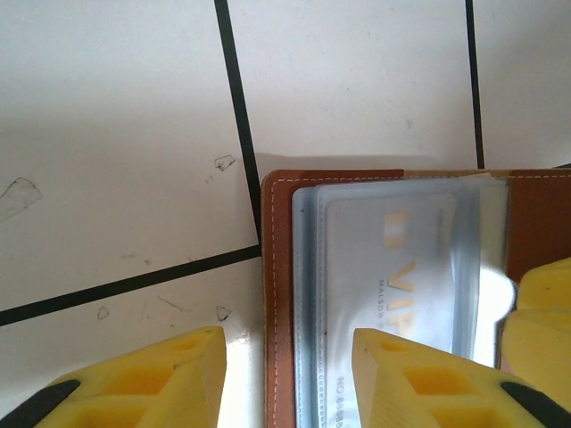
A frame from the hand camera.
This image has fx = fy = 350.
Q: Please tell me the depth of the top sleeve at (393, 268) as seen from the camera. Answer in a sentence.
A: The camera is 0.119 metres from the top sleeve at (393, 268).
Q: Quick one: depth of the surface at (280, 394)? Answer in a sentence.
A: Its depth is about 0.114 metres.
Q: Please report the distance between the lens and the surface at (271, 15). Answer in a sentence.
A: The surface at (271, 15) sits about 0.110 metres away.
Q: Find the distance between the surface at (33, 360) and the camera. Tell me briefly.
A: Estimated at 0.096 metres.
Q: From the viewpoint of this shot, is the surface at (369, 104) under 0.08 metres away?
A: no
